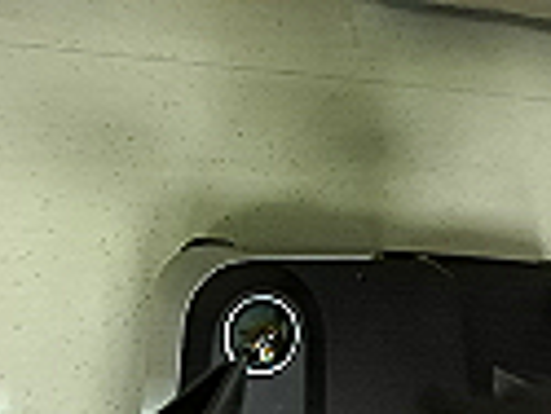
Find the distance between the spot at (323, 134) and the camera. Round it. 64 centimeters
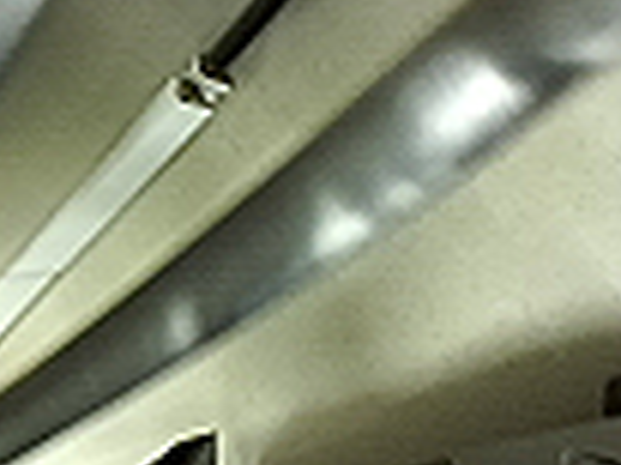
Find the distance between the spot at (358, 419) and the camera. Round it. 78 centimeters
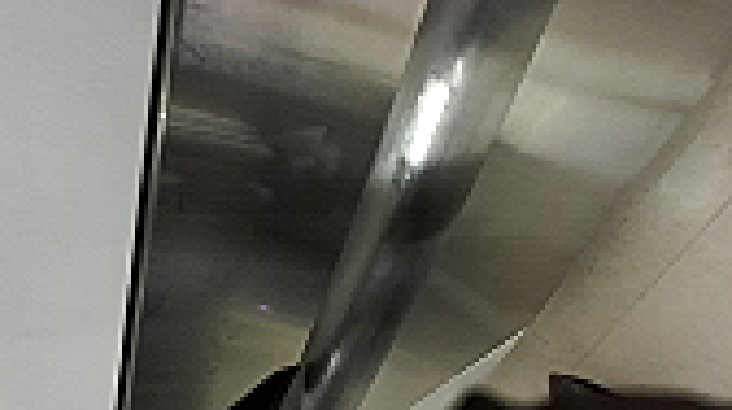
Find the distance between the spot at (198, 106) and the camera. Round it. 13 centimeters
